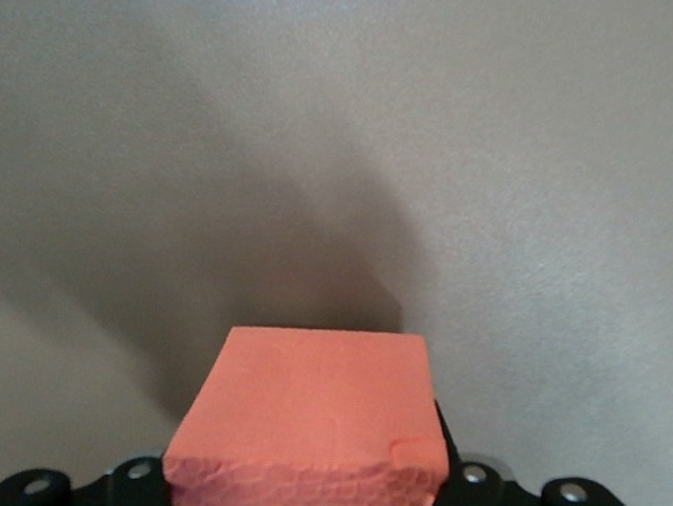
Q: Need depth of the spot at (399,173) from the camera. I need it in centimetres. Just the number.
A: 15.8
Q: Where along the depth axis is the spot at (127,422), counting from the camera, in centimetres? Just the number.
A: 18.5
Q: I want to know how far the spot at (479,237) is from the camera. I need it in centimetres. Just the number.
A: 16.3
